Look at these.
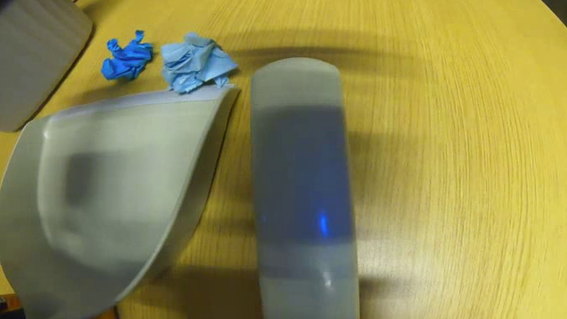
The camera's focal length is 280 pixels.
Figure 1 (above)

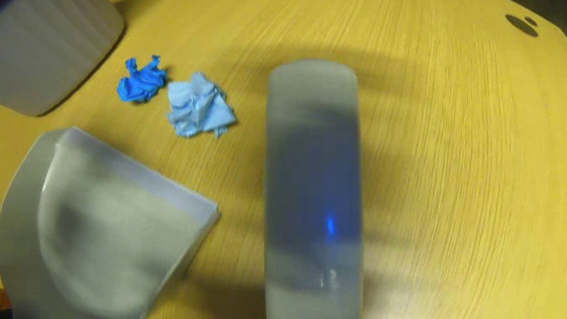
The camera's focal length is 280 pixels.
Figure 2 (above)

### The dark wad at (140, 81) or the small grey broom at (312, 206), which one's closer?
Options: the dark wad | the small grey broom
the small grey broom

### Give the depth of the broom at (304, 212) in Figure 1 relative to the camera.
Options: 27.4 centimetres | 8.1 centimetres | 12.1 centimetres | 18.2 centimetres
8.1 centimetres

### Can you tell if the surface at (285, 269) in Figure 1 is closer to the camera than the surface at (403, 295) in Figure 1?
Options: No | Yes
Yes

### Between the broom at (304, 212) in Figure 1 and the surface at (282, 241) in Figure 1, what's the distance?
1.3 centimetres

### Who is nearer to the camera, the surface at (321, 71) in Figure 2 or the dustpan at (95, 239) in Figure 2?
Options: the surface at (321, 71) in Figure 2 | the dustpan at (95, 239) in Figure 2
the surface at (321, 71) in Figure 2

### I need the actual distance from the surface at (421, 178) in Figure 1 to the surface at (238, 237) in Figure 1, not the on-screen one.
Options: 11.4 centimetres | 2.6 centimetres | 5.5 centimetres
11.4 centimetres

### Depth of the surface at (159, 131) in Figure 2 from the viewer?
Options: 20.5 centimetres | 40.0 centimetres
20.5 centimetres

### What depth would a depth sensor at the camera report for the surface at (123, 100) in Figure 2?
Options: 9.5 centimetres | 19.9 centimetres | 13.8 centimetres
19.9 centimetres

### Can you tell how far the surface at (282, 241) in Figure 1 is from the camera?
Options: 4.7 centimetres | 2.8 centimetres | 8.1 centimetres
8.1 centimetres

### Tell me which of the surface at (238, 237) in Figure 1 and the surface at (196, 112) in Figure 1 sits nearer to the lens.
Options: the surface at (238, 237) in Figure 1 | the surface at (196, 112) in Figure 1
the surface at (238, 237) in Figure 1

